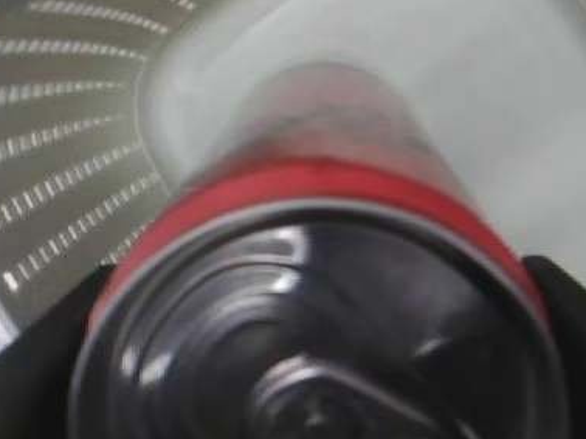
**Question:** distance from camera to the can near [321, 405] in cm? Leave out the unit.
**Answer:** 8.2

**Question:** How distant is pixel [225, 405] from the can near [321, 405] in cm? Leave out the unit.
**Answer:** 1.0

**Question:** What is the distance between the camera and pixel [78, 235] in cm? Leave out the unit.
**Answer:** 18.2

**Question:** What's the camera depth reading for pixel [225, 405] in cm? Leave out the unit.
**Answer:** 8.4

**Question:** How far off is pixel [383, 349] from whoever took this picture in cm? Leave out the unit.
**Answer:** 8.3

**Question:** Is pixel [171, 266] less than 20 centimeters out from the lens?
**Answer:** Yes

